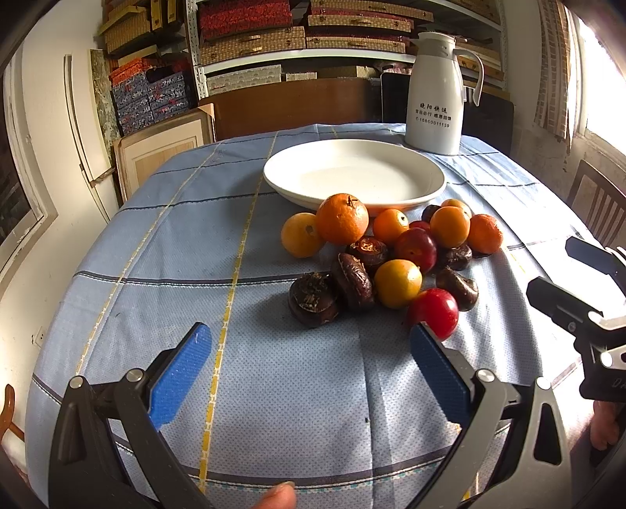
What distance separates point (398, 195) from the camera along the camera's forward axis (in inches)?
11.59

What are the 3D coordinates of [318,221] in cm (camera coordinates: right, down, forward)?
(0.7, -3.1, 20.3)

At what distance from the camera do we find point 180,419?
0.118 meters

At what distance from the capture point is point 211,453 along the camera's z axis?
0.337 feet

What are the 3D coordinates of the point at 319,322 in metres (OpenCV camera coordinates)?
(0.007, 0.045, 0.164)

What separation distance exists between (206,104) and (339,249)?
47.01 inches

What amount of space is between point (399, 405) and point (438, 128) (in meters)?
0.525

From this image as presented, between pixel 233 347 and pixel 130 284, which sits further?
pixel 130 284

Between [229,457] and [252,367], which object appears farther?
[252,367]

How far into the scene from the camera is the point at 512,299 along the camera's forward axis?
164mm

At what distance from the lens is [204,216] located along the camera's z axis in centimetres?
30.3

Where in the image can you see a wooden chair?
(599, 200)

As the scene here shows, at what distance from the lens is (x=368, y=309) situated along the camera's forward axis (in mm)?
167

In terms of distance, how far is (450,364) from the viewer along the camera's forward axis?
7.1 centimetres

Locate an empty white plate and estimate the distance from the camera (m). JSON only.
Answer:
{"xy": [354, 176], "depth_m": 0.340}

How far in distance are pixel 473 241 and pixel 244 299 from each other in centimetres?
23.2

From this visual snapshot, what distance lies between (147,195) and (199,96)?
0.954 meters

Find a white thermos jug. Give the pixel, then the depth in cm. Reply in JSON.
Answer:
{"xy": [438, 94], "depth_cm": 36.8}

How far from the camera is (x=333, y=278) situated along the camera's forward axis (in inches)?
6.58

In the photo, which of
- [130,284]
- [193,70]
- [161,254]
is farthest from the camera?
[193,70]
